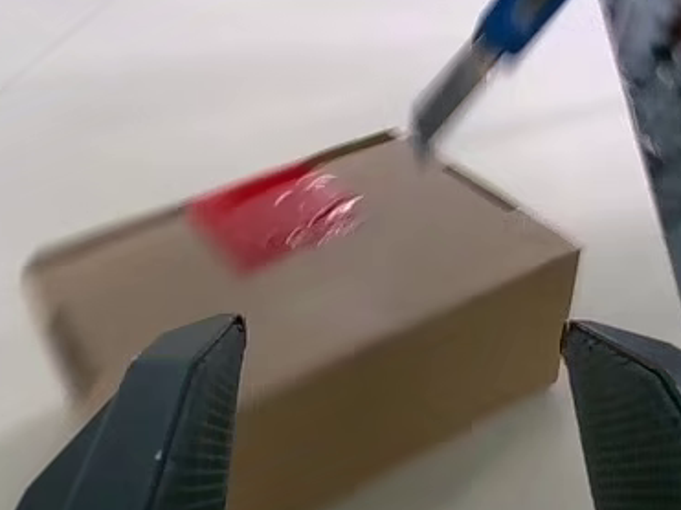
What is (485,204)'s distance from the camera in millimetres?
246

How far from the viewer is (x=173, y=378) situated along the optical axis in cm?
7.3

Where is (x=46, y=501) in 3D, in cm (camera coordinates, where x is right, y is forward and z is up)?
(-2.6, 6.2, -2.2)

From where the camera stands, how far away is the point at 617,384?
8.3 centimetres

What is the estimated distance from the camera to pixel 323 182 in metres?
0.264

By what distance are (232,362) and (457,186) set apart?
177 mm

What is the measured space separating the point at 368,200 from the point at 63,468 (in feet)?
0.640

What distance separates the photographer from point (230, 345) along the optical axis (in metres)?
0.092

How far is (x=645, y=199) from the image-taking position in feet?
1.196

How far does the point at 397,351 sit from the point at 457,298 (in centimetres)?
2.5

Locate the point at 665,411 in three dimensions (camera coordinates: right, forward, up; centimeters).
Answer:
(3.3, 7.0, -1.6)

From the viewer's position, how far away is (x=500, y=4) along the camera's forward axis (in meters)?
0.225

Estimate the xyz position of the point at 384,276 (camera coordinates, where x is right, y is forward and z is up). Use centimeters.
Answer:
(1.3, 21.8, -0.7)

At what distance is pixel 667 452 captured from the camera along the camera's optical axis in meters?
0.069

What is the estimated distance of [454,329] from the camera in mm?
209

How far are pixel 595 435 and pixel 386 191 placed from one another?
0.171 metres
